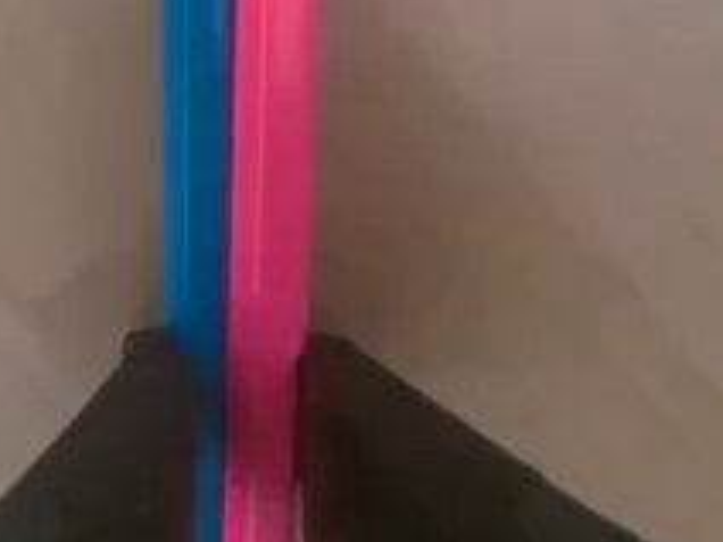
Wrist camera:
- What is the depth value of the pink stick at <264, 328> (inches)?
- 3.8 in
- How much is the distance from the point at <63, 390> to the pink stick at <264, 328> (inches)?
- 0.8 in
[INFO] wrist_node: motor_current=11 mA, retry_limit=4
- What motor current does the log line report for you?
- The log line reports a motor current of 11 mA.
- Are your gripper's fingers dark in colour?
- Yes, the gripper's fingers are dark.
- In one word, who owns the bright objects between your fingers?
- Unknown
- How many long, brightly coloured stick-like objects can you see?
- Two of them.
